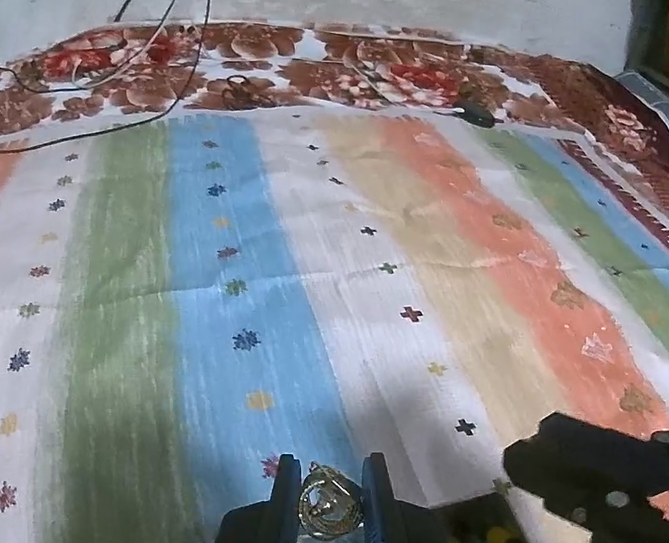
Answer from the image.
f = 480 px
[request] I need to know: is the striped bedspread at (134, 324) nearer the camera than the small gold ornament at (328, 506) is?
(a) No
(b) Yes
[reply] a
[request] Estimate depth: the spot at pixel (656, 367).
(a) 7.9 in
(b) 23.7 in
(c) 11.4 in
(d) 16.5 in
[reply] d
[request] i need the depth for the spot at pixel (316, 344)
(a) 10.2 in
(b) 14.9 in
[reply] b
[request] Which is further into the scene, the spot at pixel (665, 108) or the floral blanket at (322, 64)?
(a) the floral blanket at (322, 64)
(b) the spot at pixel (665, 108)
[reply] b
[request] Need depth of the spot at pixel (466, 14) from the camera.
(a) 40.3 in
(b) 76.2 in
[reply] a
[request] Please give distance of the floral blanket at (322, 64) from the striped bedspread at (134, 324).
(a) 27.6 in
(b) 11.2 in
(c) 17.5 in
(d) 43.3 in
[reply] a
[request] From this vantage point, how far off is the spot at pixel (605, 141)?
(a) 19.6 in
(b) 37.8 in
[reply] b
